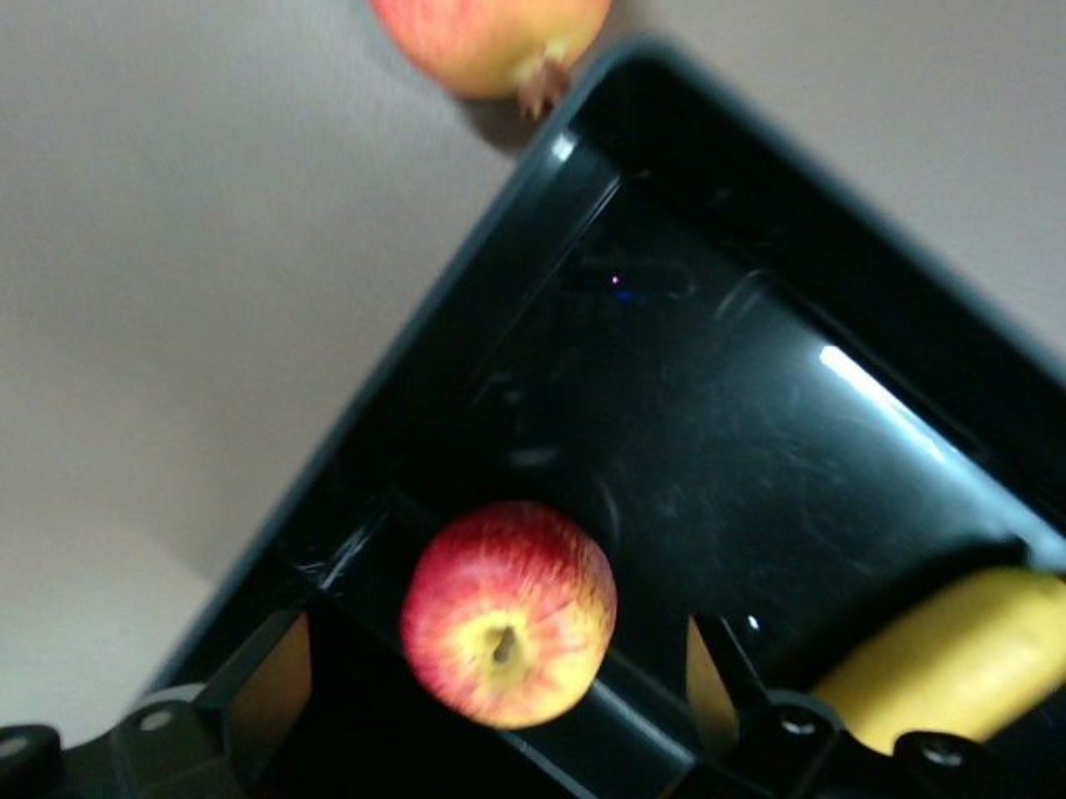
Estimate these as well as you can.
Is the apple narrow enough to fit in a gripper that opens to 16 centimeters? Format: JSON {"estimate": true}
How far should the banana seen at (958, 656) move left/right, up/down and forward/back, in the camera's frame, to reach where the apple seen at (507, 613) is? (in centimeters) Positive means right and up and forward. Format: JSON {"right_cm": -15.1, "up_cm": 2.0, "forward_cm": -1.5}
